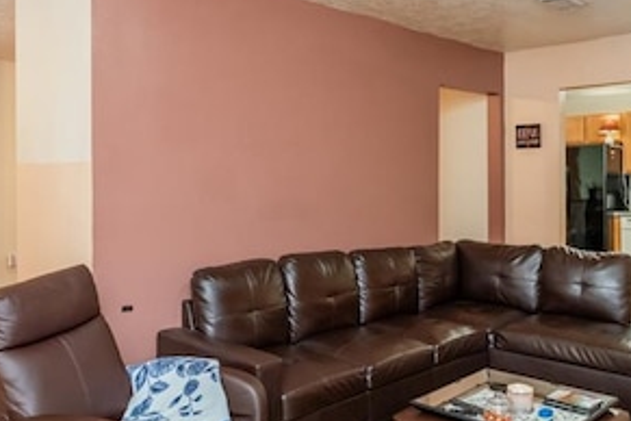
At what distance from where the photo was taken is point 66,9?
131 inches

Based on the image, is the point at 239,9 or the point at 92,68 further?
the point at 239,9

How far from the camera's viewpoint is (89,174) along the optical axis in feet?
10.5

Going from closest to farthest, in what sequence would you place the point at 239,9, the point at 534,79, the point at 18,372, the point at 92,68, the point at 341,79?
the point at 18,372 → the point at 92,68 → the point at 239,9 → the point at 341,79 → the point at 534,79

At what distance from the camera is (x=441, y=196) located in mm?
5907

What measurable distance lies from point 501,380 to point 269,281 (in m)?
1.37

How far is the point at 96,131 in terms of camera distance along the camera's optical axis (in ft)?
10.5

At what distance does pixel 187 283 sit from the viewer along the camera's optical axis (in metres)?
3.63

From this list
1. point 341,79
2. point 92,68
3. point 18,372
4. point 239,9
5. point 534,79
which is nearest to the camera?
point 18,372

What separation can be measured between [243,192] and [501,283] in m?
2.02

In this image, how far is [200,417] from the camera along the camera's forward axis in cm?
240

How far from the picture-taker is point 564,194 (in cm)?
571

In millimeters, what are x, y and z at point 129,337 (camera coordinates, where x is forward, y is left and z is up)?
(3375, 978, -661)

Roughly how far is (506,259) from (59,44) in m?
3.28

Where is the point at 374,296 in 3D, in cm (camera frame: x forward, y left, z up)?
(420, -38, -55)

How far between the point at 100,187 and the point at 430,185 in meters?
2.93

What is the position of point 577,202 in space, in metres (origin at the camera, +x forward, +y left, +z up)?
(7.26, -2.99, 0.10)

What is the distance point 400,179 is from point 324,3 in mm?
1510

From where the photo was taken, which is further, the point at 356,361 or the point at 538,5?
the point at 538,5

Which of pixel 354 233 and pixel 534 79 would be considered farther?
pixel 534 79

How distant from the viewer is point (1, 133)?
6.04m

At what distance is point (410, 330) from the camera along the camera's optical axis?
3.89 metres

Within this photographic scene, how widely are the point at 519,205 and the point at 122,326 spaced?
3954 millimetres
